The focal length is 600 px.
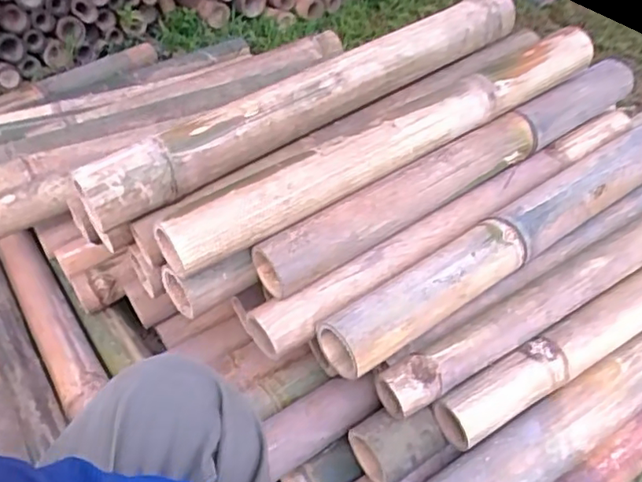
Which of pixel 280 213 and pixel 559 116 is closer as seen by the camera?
pixel 280 213

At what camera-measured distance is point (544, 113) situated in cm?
77.1

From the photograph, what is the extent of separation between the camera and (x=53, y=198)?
2.674 feet

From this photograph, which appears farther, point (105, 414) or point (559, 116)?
point (559, 116)

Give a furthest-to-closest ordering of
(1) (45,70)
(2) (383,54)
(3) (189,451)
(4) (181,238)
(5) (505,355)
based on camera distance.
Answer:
(1) (45,70), (2) (383,54), (5) (505,355), (4) (181,238), (3) (189,451)

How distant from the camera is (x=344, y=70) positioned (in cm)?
68.2

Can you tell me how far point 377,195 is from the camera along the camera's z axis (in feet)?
2.142

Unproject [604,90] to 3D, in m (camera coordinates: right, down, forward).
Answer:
(0.378, -0.200, 0.800)

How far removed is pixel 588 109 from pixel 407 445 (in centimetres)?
50.5

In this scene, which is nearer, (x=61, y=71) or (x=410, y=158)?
(x=410, y=158)

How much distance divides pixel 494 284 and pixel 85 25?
1378mm

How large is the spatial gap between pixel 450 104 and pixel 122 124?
1.750 feet

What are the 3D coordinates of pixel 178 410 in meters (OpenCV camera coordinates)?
(-0.099, 0.117, 0.415)

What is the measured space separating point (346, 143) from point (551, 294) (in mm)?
271

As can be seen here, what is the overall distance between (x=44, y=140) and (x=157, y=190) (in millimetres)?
479

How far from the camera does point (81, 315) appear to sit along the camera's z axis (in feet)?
2.807

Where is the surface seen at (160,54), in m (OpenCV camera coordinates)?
(-0.430, -0.499, 1.612)

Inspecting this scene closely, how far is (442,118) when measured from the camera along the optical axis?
68.1 cm

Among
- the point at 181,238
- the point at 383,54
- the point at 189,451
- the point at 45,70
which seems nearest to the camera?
the point at 189,451

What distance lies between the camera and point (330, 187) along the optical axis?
2.080ft

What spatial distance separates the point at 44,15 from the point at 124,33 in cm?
19.5

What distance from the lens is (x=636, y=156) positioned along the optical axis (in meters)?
0.753

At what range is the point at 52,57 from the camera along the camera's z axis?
1550 mm
